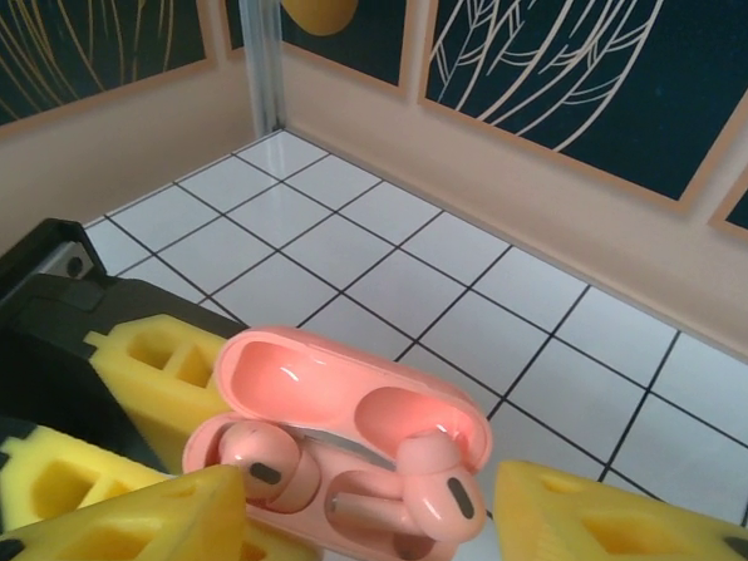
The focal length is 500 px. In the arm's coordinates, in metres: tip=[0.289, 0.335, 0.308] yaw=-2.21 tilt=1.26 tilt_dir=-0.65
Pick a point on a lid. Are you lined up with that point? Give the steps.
Lid: pixel (293, 377)
Going straight down, the gripper lands at: (368, 504)
Error right in the picture ≈ -0.016 m
Error up in the picture ≈ 0.021 m
Picture right, in the arm's axes = (cos(yaw), sin(yaw)) = (cos(-2.21), sin(-2.21)) = (-0.597, -0.803)
Picture up, in the arm's axes = (-sin(yaw), cos(yaw)) = (0.803, -0.597)
Move = error right · picture right + error up · picture up = -0.016 · (-0.597, -0.803) + 0.021 · (0.803, -0.597) = (0.026, 0.000) m
New position = tip + move = (0.289, 0.335) + (0.026, 0.000) = (0.315, 0.335) m
Length of the move = √(0.026² + 0.000²) = 0.026 m
Lined up (within 0.02 m)? 0.026 ≥ 0.02, so no
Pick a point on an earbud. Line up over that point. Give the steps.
Earbud: pixel (441, 505)
Going straight down, the gripper lands at: (368, 504)
Error right in the picture ≈ 0.013 m
Error up in the picture ≈ -0.003 m
Picture right, in the arm's axes = (cos(yaw), sin(yaw)) = (cos(-2.21), sin(-2.21)) = (-0.597, -0.803)
Picture up, in the arm's axes = (-sin(yaw), cos(yaw)) = (0.803, -0.597)
Move = error right · picture right + error up · picture up = 0.013 · (-0.597, -0.803) + (-0.003) · (0.803, -0.597) = (-0.010, -0.009) m
New position = tip + move = (0.289, 0.335) + (-0.010, -0.009) = (0.279, 0.326) m
Length of the move = √((-0.010)² + (-0.009)²) = 0.013 m
Already lined up (within 0.02 m)? 0.013 < 0.02, so yes
